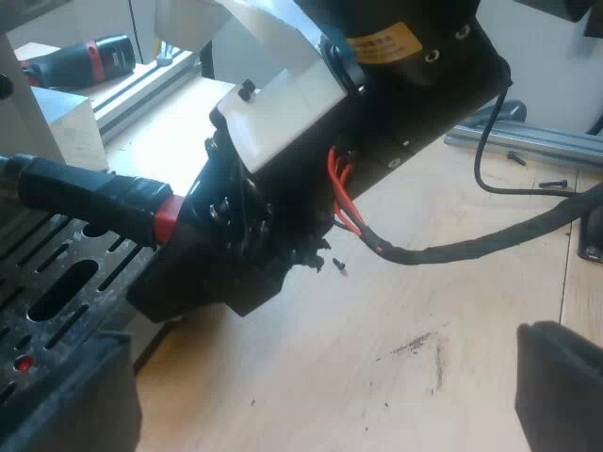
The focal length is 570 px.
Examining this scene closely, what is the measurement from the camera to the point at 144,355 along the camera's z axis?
393 millimetres

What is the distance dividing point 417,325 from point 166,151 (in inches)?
12.64

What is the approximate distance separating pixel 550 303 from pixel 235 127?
0.30 meters

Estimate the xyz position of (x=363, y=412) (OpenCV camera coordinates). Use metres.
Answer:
(0.034, 0.109, 0.362)

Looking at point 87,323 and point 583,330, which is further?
point 583,330

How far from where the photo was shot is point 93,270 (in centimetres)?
38.6

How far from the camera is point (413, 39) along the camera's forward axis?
195 mm

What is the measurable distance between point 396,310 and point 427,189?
15.9cm

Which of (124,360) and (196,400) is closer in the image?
(124,360)

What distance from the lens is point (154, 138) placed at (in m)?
0.60

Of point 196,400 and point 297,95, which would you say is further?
point 196,400

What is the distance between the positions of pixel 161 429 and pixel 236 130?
8.21 inches

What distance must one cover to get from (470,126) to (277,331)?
0.32 meters

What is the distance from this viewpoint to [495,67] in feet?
0.68

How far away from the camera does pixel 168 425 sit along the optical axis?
0.35 meters

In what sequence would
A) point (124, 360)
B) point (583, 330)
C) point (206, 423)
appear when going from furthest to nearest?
point (583, 330), point (206, 423), point (124, 360)

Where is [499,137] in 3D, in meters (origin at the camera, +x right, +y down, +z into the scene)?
(0.197, -0.107, 0.593)

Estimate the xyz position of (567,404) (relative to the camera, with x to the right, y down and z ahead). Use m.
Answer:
(0.045, 0.028, 0.100)

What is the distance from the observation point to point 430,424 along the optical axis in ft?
1.17

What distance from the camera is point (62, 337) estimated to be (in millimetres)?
334

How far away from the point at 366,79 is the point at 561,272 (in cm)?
31.4

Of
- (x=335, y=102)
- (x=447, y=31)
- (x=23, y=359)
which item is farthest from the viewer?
(x=23, y=359)

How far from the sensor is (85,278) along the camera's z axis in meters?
0.38
